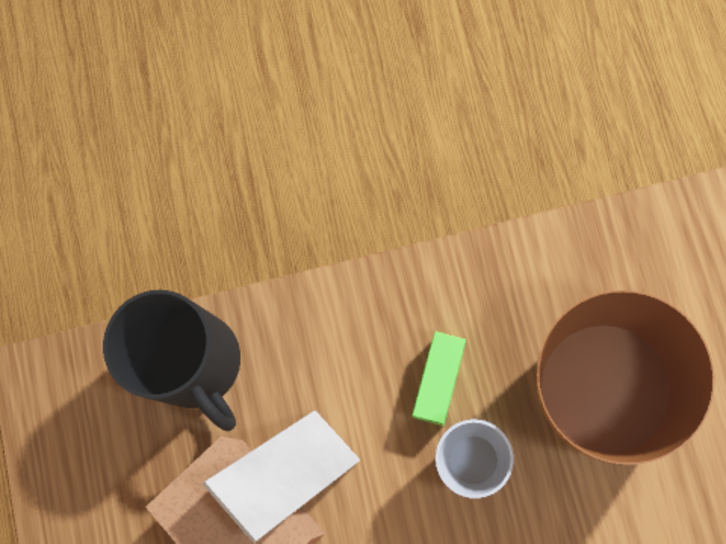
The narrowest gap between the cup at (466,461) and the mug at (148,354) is 6.3 inches.
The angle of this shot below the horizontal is 77 degrees.
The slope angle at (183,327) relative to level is 1 degree.
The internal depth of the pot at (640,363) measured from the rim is 4.1 inches.
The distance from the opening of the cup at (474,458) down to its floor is 2.6 inches.
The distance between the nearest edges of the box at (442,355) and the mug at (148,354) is 5.5 inches.
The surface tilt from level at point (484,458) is 0 degrees.
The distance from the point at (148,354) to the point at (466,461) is 11.1 inches.
